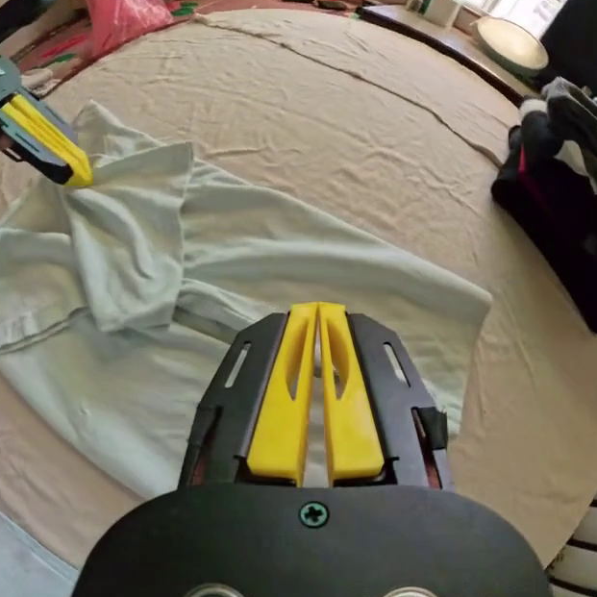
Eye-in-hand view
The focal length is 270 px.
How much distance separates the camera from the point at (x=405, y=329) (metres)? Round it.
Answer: 0.21
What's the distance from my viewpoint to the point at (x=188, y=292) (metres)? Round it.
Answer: 0.19
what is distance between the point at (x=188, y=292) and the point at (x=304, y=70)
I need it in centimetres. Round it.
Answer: 39
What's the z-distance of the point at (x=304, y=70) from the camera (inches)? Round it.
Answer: 13
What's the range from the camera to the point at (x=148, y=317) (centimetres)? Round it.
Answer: 18
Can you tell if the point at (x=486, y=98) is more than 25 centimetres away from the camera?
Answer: yes
